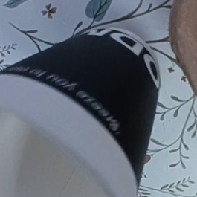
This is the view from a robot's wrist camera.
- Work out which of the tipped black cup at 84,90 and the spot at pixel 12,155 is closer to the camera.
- the tipped black cup at 84,90
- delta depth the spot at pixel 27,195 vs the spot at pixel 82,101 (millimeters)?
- around 42 millimetres
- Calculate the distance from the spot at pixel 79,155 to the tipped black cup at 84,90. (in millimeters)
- around 27 millimetres
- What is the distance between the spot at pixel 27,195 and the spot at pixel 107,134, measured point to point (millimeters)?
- around 71 millimetres
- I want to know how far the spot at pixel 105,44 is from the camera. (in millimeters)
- around 128 millimetres
